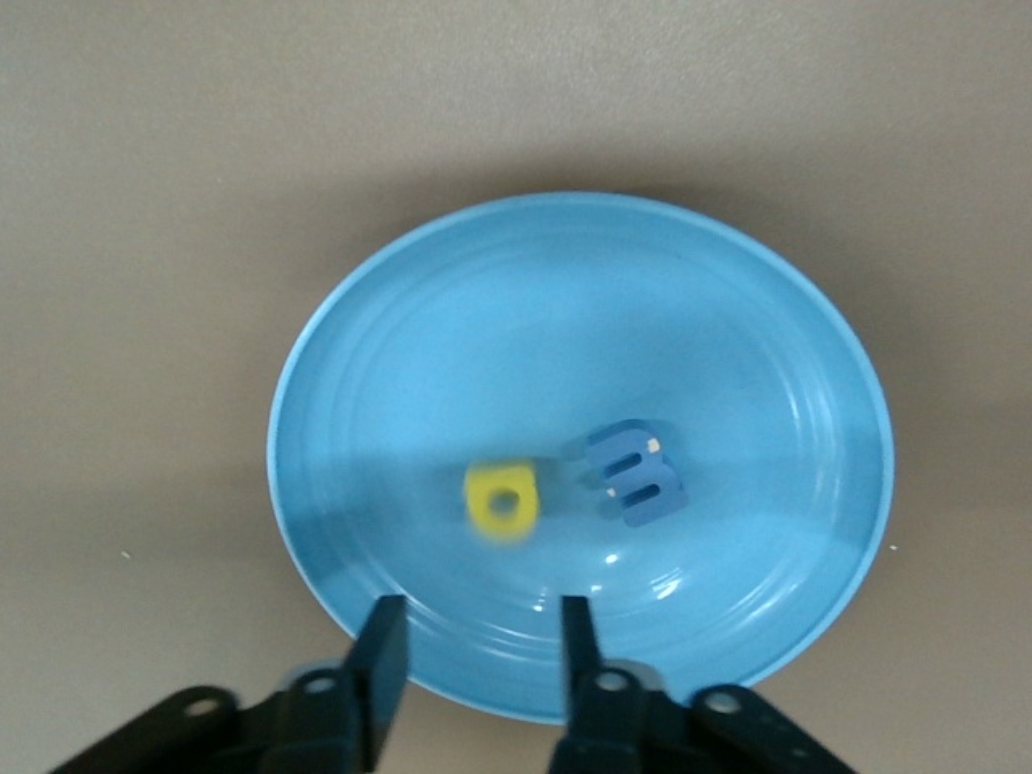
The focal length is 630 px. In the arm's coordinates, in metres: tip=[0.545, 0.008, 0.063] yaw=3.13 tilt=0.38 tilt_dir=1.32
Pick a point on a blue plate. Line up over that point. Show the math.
Blue plate: at (484, 323)
Where the gripper would land: (507, 495)
Offset right in the picture ≈ -0.007 m
Offset up in the picture ≈ 0.061 m
Picture right, in the arm's axes = (cos(yaw), sin(yaw)) = (cos(3.13), sin(3.13)) = (-1.000, 0.012)
Picture up, in the arm's axes = (-sin(yaw), cos(yaw)) = (-0.012, -1.000)
Move = offset right × picture right + offset up × picture up = -0.007 × (-1.000, 0.012) + 0.061 × (-0.012, -1.000) = (0.006, -0.061) m
New position = tip + move = (0.545, 0.008) + (0.006, -0.061) = (0.551, -0.053) m
Length of the move = √(0.006² + (-0.061)²) = 0.061 m
Lined up already (within 0.02 m)? 0.061 ≥ 0.02, so no
